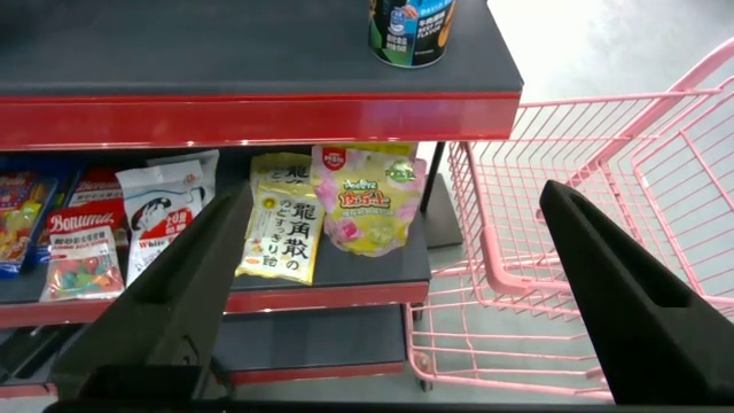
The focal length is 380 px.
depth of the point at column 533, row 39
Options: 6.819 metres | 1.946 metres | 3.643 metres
1.946 metres

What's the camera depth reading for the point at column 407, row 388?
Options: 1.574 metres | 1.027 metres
1.027 metres

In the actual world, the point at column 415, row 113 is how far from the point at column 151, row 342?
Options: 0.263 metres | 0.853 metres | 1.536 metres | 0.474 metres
0.263 metres

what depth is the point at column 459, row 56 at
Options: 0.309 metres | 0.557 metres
0.309 metres

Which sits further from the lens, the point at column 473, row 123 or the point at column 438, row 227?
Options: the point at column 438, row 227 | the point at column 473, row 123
the point at column 438, row 227

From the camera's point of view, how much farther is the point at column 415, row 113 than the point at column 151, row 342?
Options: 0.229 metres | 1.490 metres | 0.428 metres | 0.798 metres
0.229 metres

